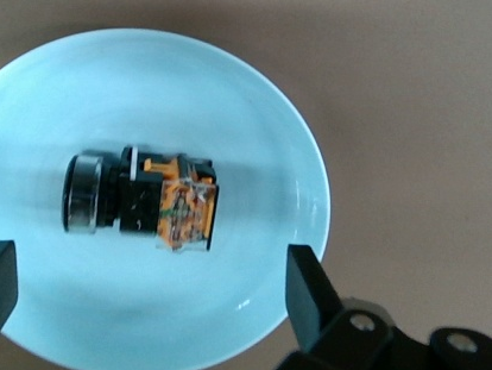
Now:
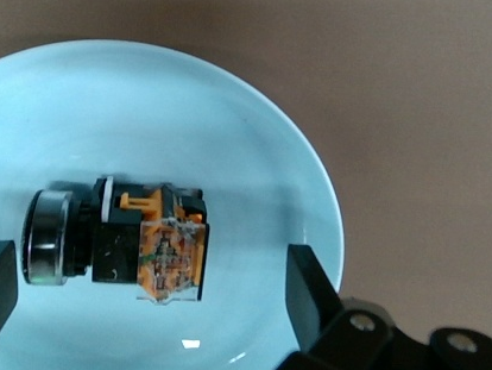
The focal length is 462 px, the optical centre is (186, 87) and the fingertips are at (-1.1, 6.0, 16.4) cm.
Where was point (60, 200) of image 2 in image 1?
[93, 164]
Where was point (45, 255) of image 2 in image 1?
[82, 206]
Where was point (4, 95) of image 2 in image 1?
[47, 74]
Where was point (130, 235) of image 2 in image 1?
[153, 192]
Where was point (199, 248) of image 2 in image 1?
[209, 205]
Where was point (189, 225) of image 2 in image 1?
[202, 185]
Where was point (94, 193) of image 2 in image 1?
[122, 158]
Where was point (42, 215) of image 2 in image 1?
[79, 176]
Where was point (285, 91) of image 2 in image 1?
[287, 79]
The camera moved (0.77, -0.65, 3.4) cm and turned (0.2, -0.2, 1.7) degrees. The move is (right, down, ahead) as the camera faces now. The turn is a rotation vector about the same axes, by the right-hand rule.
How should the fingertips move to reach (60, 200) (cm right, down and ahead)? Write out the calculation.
Same point in image 1: (93, 164)
Lens distortion: small
Without the rotation = (93, 164) rotated by (-0.2, 0.2, -1.7) degrees = (97, 168)
Shift in x = 97 - 60 = 37 px
Pixels from centre = 97 - 186 = -89 px
Depth = (focal length * move right - pixels from centre * move ahead) / shift = (462 * 0.77 - (-89) * 3.4) / 37 = (355.74 - (-302.6)) / 37 = 658.34 / 37 = 17.8 cm
Right of the camera = (x - centre x) * depth / focal length = (60 - 186) * 17.8 / 462 = -4.9 cm
Down from the camera = (y - centre y) * depth / focal length = (200 - 87) * 17.8 / 462 = 4.4 cm
Offset = (right, down, depth) - fingertips = (-4.9, 4.4, 17.8) - (-1.1, 6.0, 16.4) = (-3.8, -1.6, 1.4) cm
Between the fingers? no
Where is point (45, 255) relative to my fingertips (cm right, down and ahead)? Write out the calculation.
Same point in image 1: (82, 206)
Lens distortion: small
Without the rotation = (82, 206) rotated by (-0.2, 0.2, -1.7) degrees = (87, 211)
Shift in y = 211 - 255 = -44 px
Pixels from centre = 211 - 87 = 124 px
Depth = (focal length * move down - pixels from centre * move ahead) / shift = (462 * (-0.65) - 124 * 3.4) / (-44) = (-300.3 - 421.6) / (-44) = -721.9 / (-44) = 16.4 cm
Right of the camera = (x - centre x) * depth / focal length = (45 - 186) * 16.4 / 462 = -5.0 cm
Down from the camera = (y - centre y) * depth / focal length = (255 - 87) * 16.4 / 462 = 6.0 cm
Offset = (right, down, depth) - fingertips = (-5.0, 6.0, 16.4) - (-1.1, 6.0, 16.4) = (-3.9, 0.0, 0.0) cm
Between the fingers? maybe
